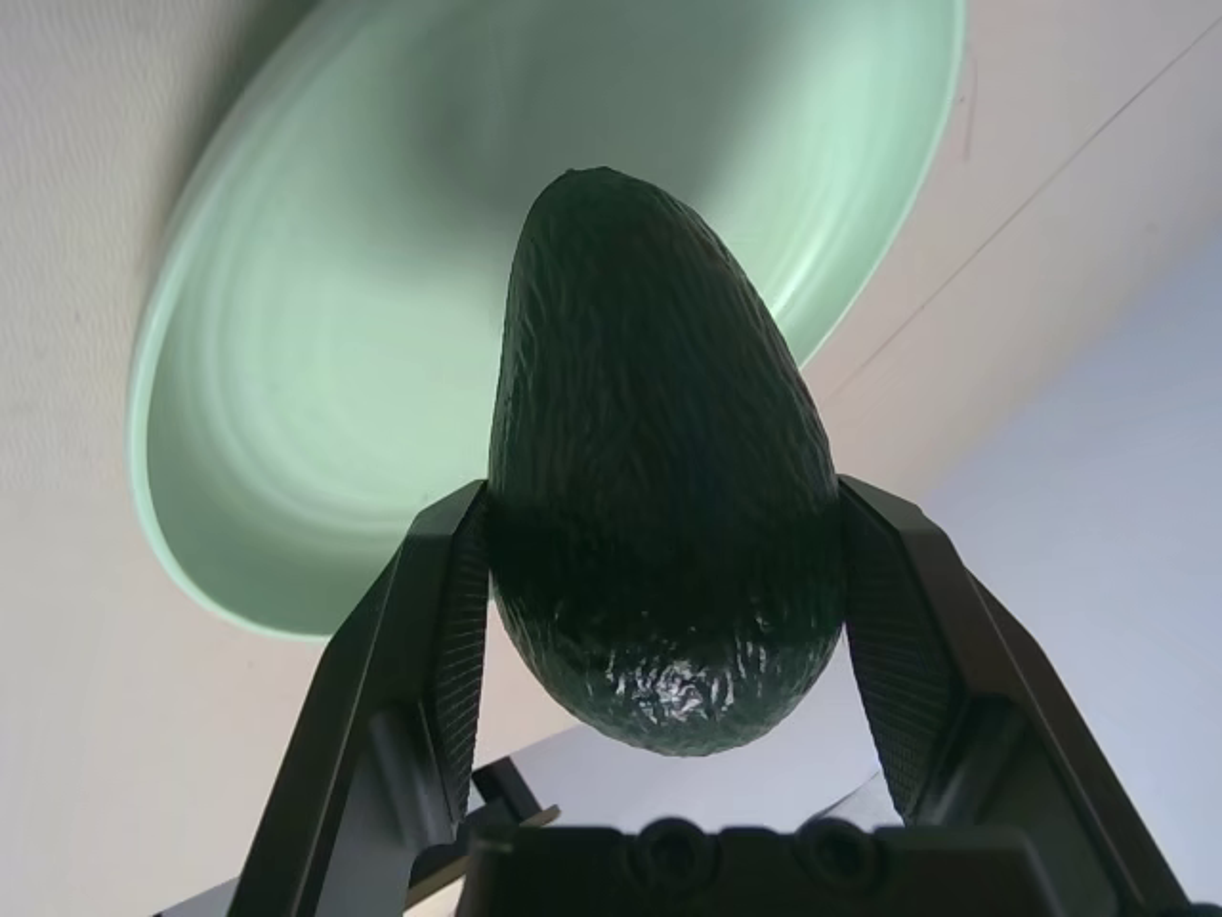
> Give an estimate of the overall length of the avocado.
The actual length of the avocado is close to 3.3 inches.
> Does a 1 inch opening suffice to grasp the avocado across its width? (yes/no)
no
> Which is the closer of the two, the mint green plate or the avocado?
Of the mint green plate and the avocado, nearest the camera position is the avocado.
